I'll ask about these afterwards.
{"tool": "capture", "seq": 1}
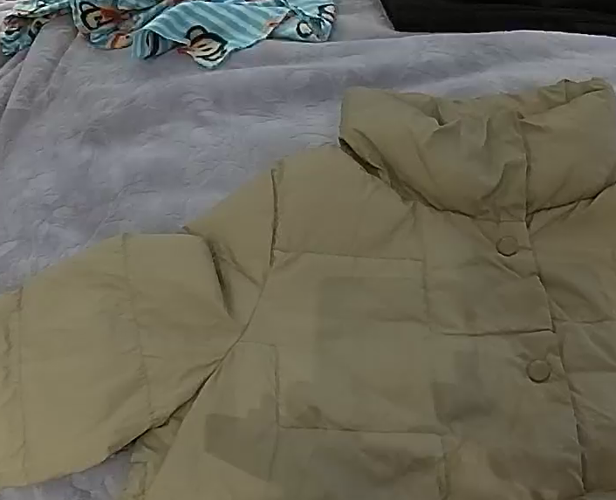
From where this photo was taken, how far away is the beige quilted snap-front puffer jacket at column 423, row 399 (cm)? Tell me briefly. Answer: 28.8 centimetres, roughly.
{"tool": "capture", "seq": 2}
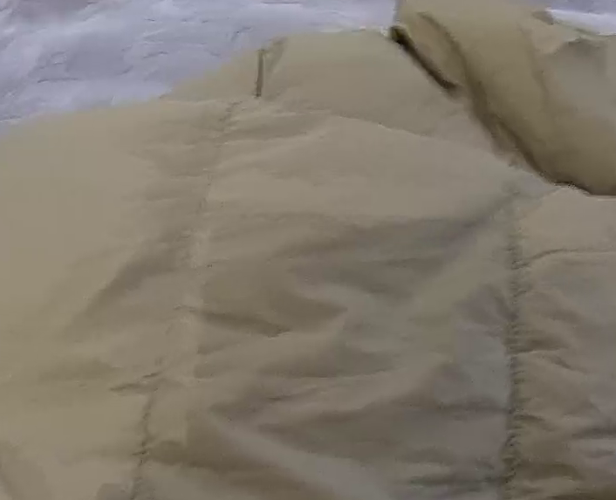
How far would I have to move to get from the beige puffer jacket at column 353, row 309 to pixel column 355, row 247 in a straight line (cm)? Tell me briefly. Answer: Looks like 2.0 centimetres.
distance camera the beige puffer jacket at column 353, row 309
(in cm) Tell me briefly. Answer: Maybe 14.6 centimetres.
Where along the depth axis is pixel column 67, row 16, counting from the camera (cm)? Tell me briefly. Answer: Roughly 31.1 centimetres from the viewpoint.
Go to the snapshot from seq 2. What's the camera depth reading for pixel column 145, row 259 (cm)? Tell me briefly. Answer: Around 15.3 centimetres.
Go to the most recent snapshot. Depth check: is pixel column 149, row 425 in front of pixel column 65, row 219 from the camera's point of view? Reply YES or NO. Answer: YES
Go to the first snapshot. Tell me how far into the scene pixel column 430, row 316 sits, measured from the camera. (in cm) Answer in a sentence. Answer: I'd say 31.8 centimetres.
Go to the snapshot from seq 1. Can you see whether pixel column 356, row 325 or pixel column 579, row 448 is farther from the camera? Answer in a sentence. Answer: It's pixel column 356, row 325.
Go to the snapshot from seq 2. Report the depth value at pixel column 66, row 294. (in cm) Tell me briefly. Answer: Estimated at 14.7 centimetres.
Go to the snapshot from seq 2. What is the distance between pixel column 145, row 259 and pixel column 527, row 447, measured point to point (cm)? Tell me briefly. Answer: Straight line: 11.9 centimetres.
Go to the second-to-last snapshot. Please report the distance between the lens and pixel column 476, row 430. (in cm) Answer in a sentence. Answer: It's about 27.2 centimetres away.
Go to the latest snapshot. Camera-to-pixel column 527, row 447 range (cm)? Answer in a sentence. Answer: The depth is 12.4 centimetres.
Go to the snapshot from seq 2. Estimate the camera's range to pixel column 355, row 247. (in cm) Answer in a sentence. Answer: I'd estimate 15.7 centimetres.
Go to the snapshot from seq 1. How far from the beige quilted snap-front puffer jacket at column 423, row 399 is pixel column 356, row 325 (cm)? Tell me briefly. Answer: Looks like 6.3 centimetres.
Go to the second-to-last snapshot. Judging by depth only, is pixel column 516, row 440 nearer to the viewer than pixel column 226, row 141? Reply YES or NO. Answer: YES
